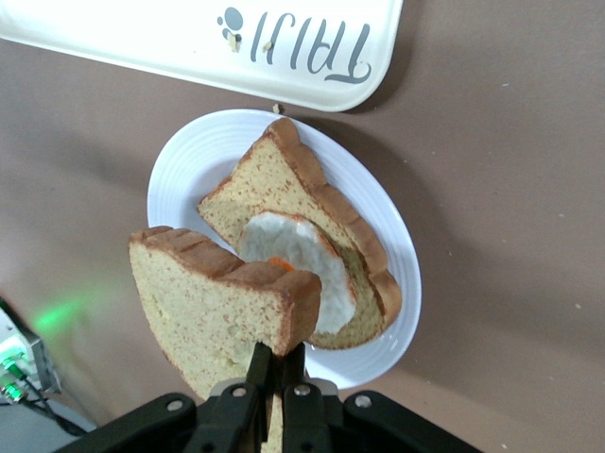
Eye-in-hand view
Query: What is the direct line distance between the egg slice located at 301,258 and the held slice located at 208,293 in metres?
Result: The segment joining the egg slice located at 301,258 and the held slice located at 208,293 has a length of 0.063 m.
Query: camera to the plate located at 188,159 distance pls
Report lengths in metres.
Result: The z-distance from the camera to the plate located at 188,159 is 0.255 m.
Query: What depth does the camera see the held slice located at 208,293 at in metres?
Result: From the viewpoint of this photo, the held slice located at 208,293 is 0.171 m away.
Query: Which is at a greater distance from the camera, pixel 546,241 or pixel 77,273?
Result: Of pixel 546,241 and pixel 77,273, the more remote from the camera is pixel 77,273.
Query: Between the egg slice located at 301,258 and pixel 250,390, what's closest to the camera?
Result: Measured from the camera, the closer of the egg slice located at 301,258 and pixel 250,390 is pixel 250,390.
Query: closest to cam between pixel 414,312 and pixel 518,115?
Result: Of pixel 414,312 and pixel 518,115, the shallower in depth is pixel 518,115.
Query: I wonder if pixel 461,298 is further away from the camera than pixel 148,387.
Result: No
